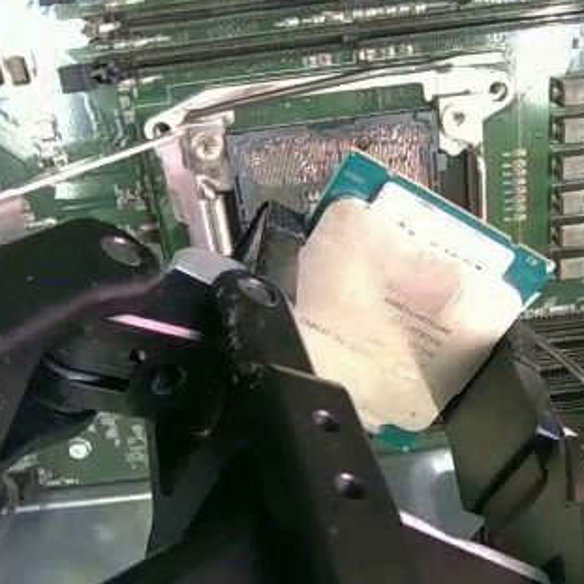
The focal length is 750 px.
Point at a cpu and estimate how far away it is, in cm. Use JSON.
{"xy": [399, 318], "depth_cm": 14.6}
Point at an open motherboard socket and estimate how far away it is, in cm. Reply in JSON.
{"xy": [312, 153], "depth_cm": 21.1}
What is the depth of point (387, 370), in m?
0.152
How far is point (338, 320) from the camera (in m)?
0.146
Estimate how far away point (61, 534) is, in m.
0.250
